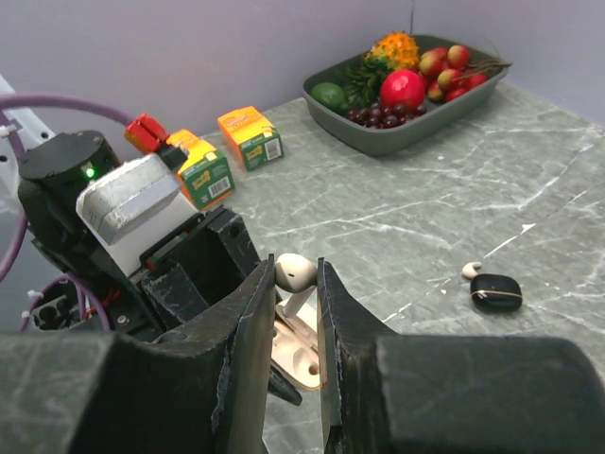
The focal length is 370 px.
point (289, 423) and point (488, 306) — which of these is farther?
point (488, 306)

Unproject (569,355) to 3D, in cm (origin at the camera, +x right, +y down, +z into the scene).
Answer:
(2.3, 1.2, 3.3)

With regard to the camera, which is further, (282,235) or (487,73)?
(487,73)

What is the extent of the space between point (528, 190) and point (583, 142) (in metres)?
0.165

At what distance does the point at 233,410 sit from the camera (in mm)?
80

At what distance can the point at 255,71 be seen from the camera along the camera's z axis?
739 millimetres

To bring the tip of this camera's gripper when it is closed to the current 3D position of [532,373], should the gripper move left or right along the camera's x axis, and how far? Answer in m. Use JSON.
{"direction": "right", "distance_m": 0.025}

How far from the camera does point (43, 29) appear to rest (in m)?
0.534

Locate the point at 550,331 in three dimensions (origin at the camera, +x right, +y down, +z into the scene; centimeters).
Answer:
(26.0, 11.5, 39.6)

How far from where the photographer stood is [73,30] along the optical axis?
551mm

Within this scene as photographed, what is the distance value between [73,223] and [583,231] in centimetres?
56.9

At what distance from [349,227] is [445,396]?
497 millimetres

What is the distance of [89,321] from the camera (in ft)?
1.476

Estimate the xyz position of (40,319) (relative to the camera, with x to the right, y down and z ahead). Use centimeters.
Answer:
(-33.9, 11.9, 46.3)

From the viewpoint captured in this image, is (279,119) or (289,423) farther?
(279,119)

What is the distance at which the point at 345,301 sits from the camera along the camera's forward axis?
0.335 feet

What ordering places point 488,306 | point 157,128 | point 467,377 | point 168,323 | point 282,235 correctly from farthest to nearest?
point 282,235, point 488,306, point 168,323, point 157,128, point 467,377

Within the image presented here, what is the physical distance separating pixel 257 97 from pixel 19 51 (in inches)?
15.57

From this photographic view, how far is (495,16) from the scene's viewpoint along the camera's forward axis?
0.697 meters

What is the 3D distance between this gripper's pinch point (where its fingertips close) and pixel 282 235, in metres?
0.380

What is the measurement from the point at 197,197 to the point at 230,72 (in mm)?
296

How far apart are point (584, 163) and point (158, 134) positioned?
62.6 centimetres

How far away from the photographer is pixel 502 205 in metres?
0.525

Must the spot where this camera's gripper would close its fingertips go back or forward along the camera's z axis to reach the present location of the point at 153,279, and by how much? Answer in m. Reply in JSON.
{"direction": "forward", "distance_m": 0.057}

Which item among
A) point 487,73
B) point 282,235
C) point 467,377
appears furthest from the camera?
point 487,73

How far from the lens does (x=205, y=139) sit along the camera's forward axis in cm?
71.3

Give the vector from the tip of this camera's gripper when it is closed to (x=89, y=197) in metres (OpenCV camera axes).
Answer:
(-0.097, -0.031, 0.022)
